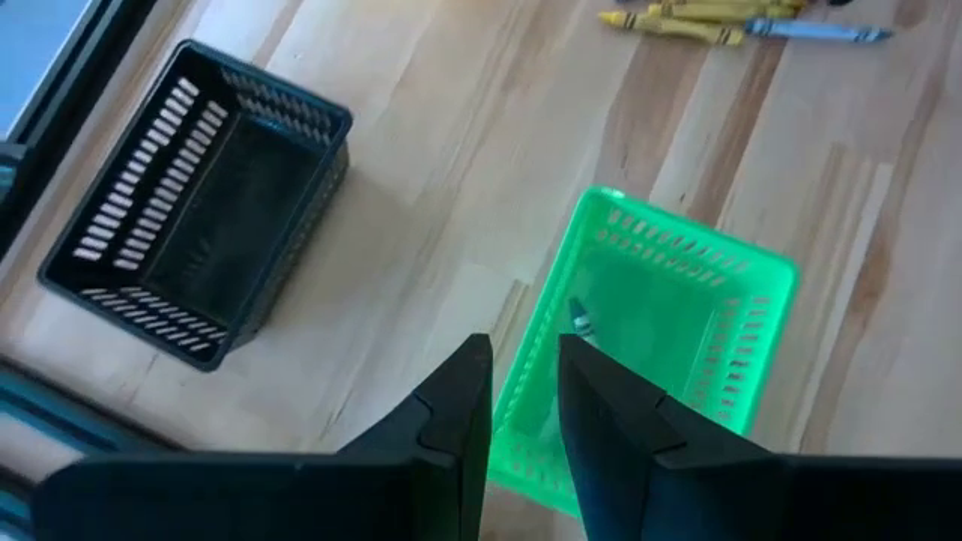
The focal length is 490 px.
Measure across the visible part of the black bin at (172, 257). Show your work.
Physical size ≈ 15.3 cm
Edge pixels: (131, 333), (272, 77)
Size in the image = √((272 - 131)² + (333 - 77)²) = 292 px
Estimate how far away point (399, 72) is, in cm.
32.2
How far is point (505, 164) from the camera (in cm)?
30.9
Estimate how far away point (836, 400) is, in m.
0.280
